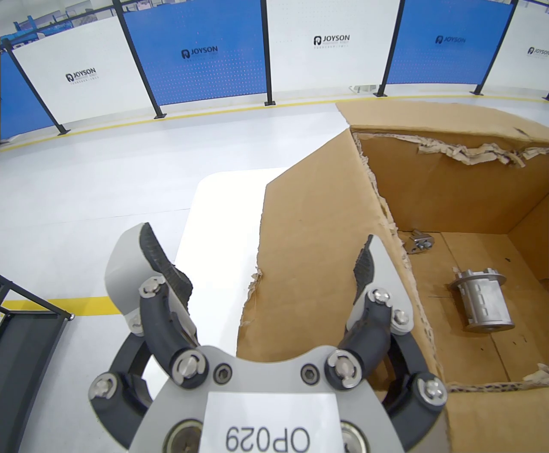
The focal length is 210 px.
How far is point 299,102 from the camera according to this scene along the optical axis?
8.558 feet

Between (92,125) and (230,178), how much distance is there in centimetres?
343.5

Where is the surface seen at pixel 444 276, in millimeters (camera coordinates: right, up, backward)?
(233, -59, -259)

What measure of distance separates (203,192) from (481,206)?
458 mm

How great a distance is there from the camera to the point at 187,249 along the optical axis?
322 mm

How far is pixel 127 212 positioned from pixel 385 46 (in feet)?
10.707

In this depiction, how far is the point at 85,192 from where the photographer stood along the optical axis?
1.663 meters

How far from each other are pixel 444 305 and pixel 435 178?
0.155 meters

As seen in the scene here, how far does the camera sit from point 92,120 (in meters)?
2.604

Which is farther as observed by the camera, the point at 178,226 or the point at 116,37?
the point at 116,37

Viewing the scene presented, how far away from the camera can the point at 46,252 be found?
4.181 feet

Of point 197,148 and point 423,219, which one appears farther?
point 197,148

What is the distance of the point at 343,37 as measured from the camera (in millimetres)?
2185

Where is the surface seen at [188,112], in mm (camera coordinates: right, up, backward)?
(-1027, 1569, -2645)

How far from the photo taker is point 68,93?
91.32 inches

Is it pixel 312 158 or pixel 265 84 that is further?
pixel 265 84

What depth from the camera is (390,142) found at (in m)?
0.221

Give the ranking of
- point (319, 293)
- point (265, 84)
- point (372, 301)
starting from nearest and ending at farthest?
point (372, 301) → point (319, 293) → point (265, 84)

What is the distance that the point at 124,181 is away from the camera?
67.64 inches

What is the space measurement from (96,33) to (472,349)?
11.424 feet

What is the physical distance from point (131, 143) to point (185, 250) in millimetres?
2490

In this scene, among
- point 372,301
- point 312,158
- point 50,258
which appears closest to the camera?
point 372,301

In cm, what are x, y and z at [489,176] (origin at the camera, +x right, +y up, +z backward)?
(27.9, 6.9, -23.7)
